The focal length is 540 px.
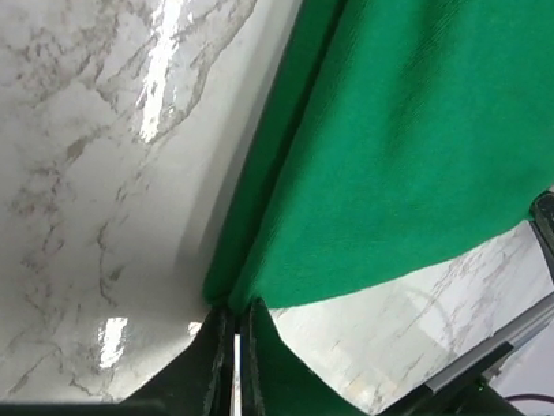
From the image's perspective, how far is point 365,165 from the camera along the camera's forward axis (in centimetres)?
14.3

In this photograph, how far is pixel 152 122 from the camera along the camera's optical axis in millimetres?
97

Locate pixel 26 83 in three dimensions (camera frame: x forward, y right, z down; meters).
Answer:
(0.077, -0.037, -0.018)

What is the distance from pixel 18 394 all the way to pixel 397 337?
21.5cm

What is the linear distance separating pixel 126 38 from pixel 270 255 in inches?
2.67

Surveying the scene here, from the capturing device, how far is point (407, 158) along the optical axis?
0.511 feet

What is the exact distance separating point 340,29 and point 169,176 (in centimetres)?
4.5

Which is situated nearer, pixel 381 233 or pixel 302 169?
pixel 302 169

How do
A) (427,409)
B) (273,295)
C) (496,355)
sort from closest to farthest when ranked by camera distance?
(273,295) < (427,409) < (496,355)

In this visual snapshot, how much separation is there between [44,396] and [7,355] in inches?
0.78

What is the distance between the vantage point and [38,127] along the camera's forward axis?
8.2 cm

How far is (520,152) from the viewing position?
0.221 m

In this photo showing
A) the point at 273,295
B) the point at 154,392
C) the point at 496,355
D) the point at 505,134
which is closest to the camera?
the point at 154,392

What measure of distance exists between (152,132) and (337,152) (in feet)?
0.162

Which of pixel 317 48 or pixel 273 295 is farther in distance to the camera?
pixel 273 295

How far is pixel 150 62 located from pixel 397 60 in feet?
0.206

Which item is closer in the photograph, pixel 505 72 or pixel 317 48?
pixel 317 48

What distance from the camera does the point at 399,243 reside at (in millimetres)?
192

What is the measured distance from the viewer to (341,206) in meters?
0.146

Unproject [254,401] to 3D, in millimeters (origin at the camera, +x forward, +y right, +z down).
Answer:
(78, -3, 29)

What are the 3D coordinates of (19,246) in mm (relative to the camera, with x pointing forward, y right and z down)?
(91, -45, 7)

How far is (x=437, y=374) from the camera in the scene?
17.18 inches

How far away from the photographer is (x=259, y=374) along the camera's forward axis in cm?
9.0
